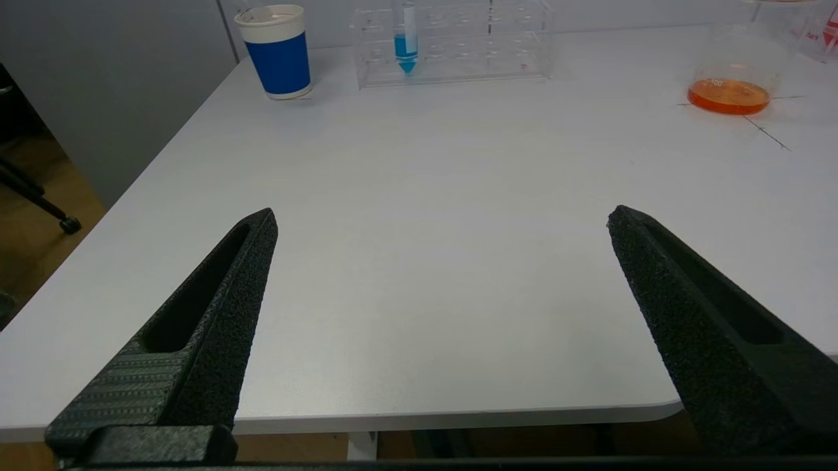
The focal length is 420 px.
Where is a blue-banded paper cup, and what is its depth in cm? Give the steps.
Position in the image: (272, 25)
Edges: (250, 55), (306, 49)
Span in the image = √((306 - 250)² + (55 - 49)²) = 56 px
Physical span ≈ 6.5 cm
Distance = focal length × physical span / span in the image = 420 × 6.5 / 56 = 48.8 cm
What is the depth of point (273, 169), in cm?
39.7
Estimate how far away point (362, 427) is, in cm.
21.7
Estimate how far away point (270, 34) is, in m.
0.46
